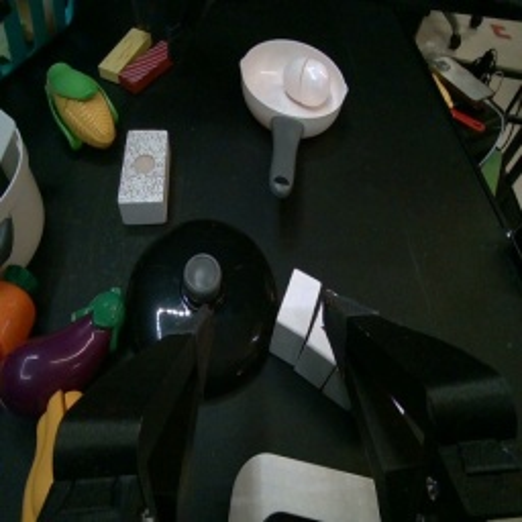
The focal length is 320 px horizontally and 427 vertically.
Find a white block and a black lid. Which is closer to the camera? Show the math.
White block: pixel (143, 174), depth ≈ 27.1 cm
Black lid: pixel (200, 296), depth ≈ 21.4 cm
Compare the depths: 21.4 < 27.1
Answer: black lid
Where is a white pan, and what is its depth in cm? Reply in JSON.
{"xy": [266, 80], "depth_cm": 37.9}
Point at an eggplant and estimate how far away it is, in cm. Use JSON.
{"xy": [72, 347], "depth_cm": 18.6}
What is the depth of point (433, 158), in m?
0.361
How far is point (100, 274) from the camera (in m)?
0.247
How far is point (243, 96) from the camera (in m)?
0.373
